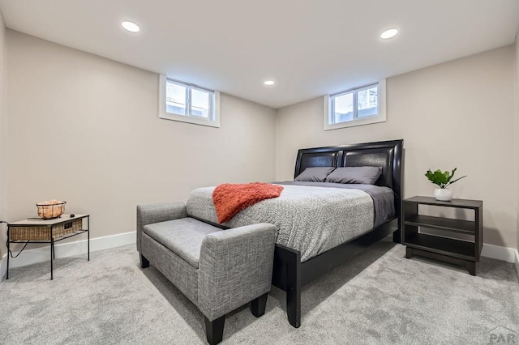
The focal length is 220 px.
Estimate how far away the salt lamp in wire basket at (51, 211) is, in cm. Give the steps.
Edges: (36, 207), (66, 202)
Real span: about 29.1 cm
Span in pixels = sqrt((66 - 36)^2 + (207 - 202)^2) = 30 px
Depth = focal length * real span / span in pixels = 220 * 29.1 / 30 = 213.4 cm
